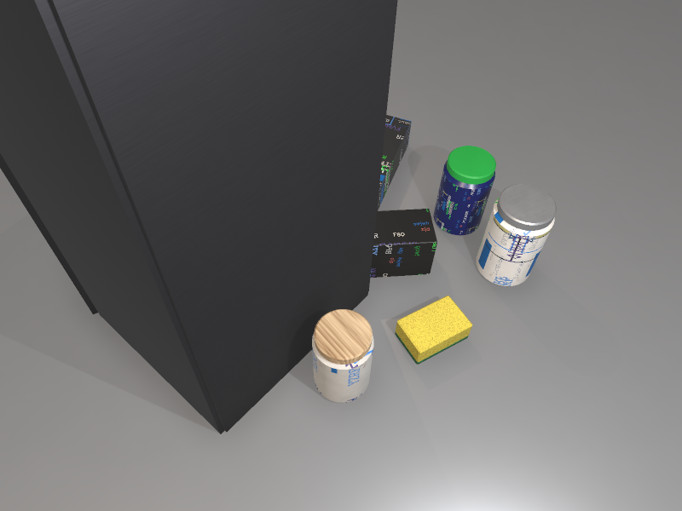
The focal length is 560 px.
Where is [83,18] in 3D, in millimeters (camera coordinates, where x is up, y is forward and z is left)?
(115, 271, 125)

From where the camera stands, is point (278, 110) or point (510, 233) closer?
point (278, 110)

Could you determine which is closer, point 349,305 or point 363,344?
point 363,344

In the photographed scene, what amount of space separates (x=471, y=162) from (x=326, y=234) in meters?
0.309

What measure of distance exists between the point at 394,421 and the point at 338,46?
459 millimetres

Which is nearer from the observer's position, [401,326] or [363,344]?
[363,344]

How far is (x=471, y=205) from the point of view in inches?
32.50

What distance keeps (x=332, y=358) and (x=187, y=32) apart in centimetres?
39.6

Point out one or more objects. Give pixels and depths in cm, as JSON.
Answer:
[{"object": "sponge", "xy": [432, 329], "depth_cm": 74.0}, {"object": "box", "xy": [403, 243], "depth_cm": 77.5}, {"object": "jar", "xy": [464, 190], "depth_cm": 80.2}]

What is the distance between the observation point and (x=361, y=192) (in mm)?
611

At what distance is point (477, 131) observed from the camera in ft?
3.425

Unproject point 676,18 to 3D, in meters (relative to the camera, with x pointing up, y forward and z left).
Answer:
(0.556, 1.307, -0.786)

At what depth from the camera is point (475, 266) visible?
0.850 meters

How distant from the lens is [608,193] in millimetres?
949

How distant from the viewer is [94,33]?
27.9 cm

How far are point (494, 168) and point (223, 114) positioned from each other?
0.513 meters

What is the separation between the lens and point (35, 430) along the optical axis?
684 mm

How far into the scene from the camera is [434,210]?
0.899 metres
